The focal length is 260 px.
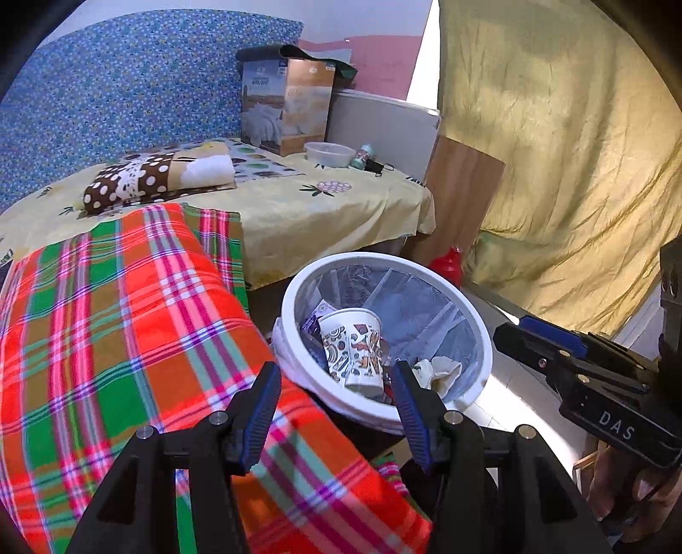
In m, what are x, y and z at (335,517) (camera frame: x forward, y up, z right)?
(0.123, -0.136, -0.002)

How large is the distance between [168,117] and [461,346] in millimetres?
1483

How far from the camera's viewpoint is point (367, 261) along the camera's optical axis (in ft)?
1.179

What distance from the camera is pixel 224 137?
1144 mm

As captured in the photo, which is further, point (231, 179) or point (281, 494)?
point (231, 179)

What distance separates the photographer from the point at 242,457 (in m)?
0.064

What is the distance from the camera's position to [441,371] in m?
0.287

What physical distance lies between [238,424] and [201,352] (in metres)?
0.145

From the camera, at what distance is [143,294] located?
8.48 inches

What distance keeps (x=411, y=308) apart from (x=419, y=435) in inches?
12.55

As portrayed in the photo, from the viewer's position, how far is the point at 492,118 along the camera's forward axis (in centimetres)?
69.1

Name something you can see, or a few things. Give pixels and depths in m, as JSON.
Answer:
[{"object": "plaid blanket", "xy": [128, 320], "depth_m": 0.191}, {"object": "white trash bin", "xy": [383, 414], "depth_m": 0.188}, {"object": "patterned paper cup", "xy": [354, 350], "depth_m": 0.236}, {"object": "crumpled tissue", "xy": [443, 369], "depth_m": 0.290}]

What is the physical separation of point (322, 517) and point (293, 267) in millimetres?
628

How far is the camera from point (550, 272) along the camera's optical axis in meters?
0.792

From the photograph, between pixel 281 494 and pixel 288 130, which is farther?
pixel 288 130

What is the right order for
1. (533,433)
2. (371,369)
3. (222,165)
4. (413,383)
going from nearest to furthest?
1. (533,433)
2. (413,383)
3. (371,369)
4. (222,165)

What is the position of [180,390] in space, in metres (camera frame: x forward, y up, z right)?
(0.165, -0.069, -0.119)

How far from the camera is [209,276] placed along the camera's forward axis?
0.859 feet
